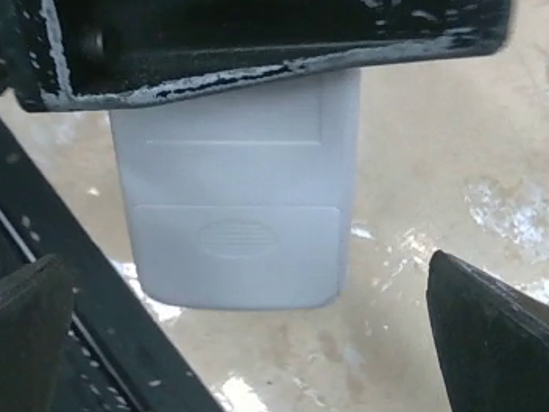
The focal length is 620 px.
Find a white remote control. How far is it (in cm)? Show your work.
Pixel: (237, 200)
Edge pixels: (127, 223), (353, 184)
Size in pixels = sqrt((353 - 127)^2 + (223 - 184)^2) = 229 px
Actual size: about 5.3 cm
Depth = focal length * actual size / size in pixels = 620 * 5.3 / 229 = 14.3 cm
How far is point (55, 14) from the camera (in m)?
0.09
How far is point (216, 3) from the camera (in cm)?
10.5
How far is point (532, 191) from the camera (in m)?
0.33
